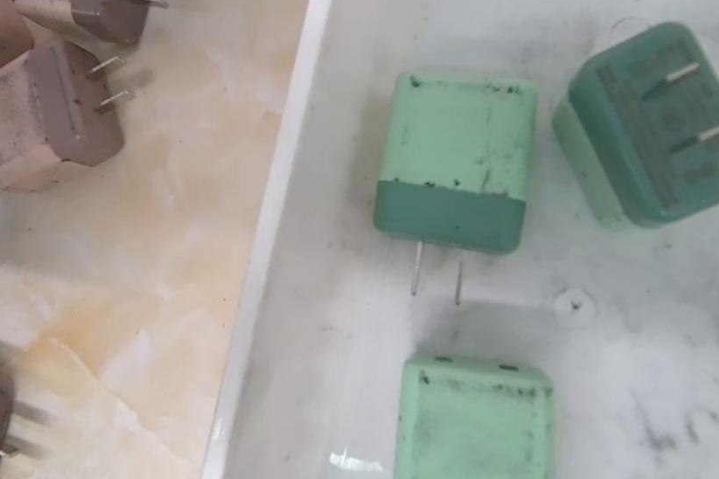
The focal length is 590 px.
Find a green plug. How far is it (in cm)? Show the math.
Location: (650, 130)
Edge pixels: (608, 49), (690, 214)
Size in pixels = sqrt((690 - 608)**2 + (214 - 49)**2) = 184 px
True size ~ 4.1 cm
Depth = focal length * true size / size in pixels = 590 * 4.1 / 184 = 13.1 cm
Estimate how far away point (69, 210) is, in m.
0.24
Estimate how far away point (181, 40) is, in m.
0.23
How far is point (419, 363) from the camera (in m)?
0.17
